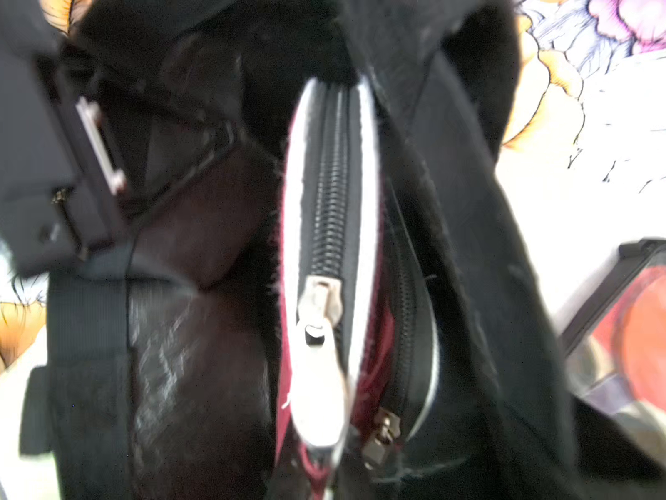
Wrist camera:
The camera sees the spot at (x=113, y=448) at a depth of 13.1 cm.
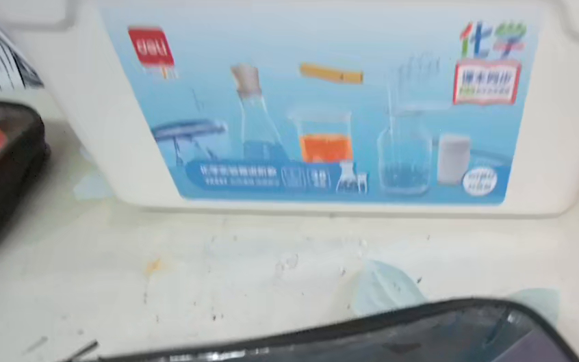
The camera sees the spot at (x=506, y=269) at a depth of 22.5 cm.
